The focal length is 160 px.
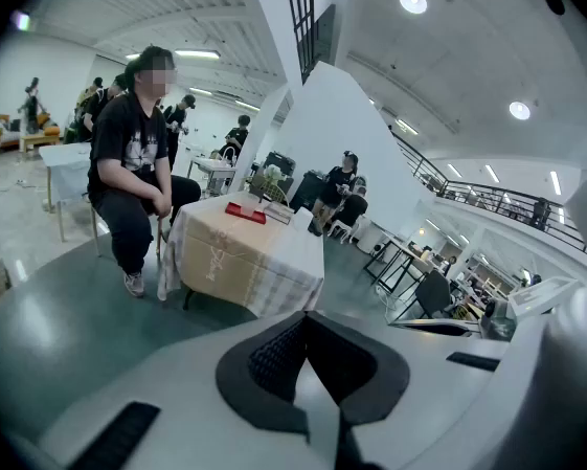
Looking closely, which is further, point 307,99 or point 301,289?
point 307,99

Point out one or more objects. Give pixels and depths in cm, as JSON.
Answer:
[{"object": "tray", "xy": [245, 213], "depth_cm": 71.6}]

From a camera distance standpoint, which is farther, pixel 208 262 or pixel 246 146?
pixel 246 146

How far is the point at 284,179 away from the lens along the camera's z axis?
103.2cm

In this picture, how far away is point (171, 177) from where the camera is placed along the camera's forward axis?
2.631 ft

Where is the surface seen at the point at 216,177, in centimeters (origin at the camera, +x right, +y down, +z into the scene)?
(-118.9, -87.7, 222.6)

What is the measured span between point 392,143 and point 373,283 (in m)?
3.251

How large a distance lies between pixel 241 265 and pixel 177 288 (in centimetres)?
47.5

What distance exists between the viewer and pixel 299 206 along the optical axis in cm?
321.0

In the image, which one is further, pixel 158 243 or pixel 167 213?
pixel 158 243

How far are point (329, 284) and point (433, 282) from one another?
1.250 metres

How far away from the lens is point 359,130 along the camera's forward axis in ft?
9.936

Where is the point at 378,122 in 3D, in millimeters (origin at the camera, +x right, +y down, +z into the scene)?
(1940, -2634, 2932)

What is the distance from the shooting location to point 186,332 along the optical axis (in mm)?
711

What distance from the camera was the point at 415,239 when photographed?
4.178 m

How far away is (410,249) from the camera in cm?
219.8

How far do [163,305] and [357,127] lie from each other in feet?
13.994

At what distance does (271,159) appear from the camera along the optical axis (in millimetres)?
2913
